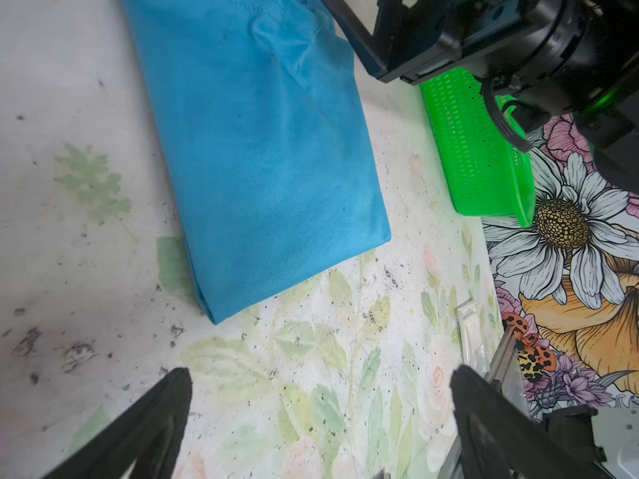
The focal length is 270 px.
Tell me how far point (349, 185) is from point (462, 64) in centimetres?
10.8

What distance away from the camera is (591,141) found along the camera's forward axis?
17.7 cm

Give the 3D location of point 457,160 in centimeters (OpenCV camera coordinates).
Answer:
(22.2, -11.9, 42.3)

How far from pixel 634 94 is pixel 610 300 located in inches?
22.31

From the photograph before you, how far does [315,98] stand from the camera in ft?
0.655

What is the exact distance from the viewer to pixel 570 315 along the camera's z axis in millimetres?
567

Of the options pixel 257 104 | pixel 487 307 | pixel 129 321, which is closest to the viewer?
pixel 129 321

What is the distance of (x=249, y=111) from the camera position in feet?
0.509

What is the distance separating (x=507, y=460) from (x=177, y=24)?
21.5 centimetres

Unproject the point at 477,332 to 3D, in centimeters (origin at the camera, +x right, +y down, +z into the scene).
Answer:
(25.4, 14.0, 43.2)

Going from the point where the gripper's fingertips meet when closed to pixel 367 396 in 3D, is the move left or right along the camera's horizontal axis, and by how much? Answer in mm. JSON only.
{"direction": "right", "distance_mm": 40}

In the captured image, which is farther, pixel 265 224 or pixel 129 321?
pixel 265 224

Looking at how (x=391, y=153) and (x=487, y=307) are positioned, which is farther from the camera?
(x=487, y=307)

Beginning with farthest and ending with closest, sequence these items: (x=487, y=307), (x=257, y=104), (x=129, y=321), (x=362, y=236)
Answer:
(x=487, y=307) → (x=362, y=236) → (x=257, y=104) → (x=129, y=321)

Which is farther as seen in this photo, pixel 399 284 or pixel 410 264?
pixel 410 264

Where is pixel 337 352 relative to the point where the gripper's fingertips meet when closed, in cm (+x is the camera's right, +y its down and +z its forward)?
(1.3, 3.6, 12.0)

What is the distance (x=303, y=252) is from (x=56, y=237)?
0.385 ft

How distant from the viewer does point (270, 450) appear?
0.166 metres

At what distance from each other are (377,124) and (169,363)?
294 mm

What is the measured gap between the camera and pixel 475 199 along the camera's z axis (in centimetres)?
42.3

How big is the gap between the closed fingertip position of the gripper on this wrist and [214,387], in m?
0.082

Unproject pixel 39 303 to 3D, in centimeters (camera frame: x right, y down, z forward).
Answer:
(-10.8, 2.3, 10.6)

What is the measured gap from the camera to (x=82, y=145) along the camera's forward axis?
4.79 inches

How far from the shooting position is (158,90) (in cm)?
13.5

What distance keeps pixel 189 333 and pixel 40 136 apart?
0.103 m

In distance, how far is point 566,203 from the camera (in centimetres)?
54.7

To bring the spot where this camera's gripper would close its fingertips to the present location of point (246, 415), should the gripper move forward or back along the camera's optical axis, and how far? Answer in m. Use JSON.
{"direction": "forward", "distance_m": 0.061}
